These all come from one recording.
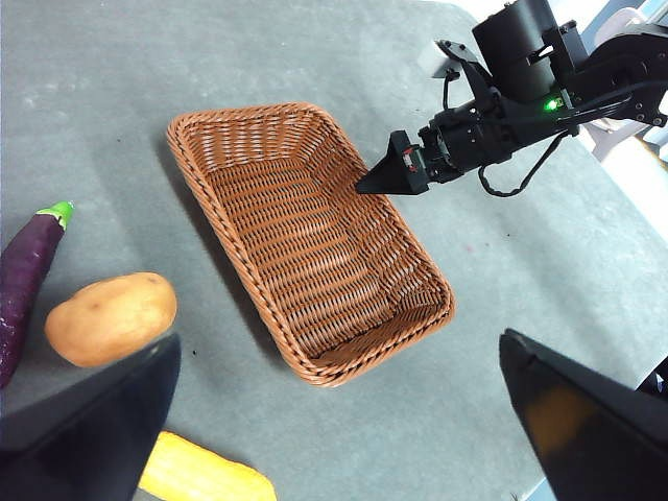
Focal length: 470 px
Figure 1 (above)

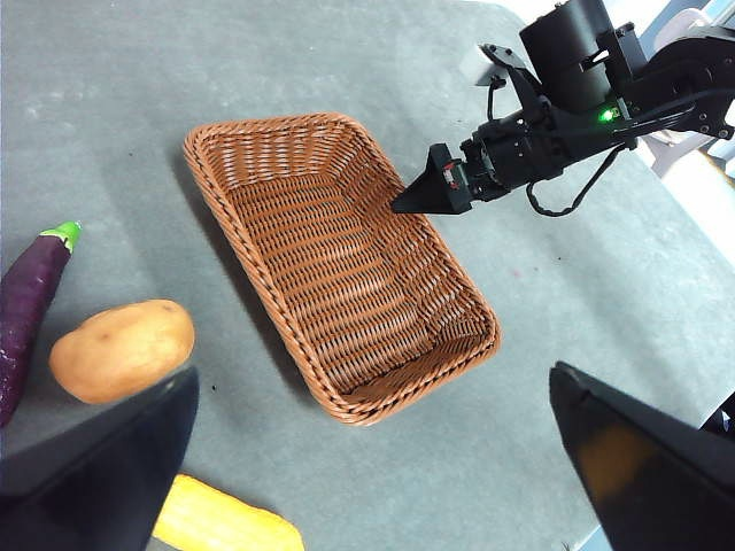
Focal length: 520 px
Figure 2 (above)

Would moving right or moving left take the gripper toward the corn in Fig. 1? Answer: Left.
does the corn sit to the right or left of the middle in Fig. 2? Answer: Left.
